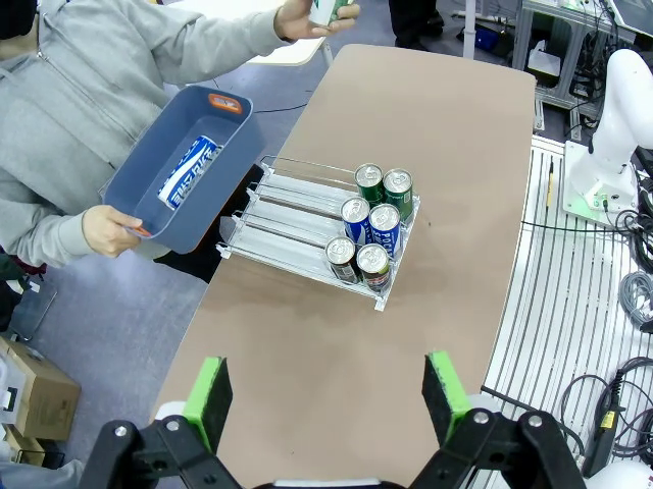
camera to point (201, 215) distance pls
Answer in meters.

About 0.630 m.

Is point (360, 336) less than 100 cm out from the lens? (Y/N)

Y

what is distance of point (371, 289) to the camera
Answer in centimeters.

It's roughly 67.2 cm from the lens.

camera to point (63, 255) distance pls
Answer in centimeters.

Estimated at 58.1 cm.

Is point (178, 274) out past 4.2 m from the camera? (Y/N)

N

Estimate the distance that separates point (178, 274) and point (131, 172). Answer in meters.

Estimated: 1.321 m.

